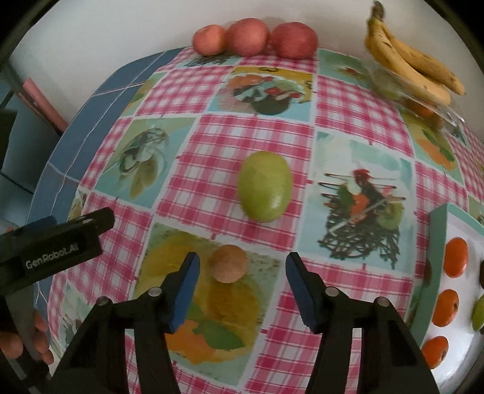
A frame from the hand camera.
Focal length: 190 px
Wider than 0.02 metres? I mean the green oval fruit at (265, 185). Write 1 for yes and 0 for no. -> 1
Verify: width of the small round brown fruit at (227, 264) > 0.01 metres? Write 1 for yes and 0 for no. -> 1
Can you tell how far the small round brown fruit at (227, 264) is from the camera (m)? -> 0.114 metres.
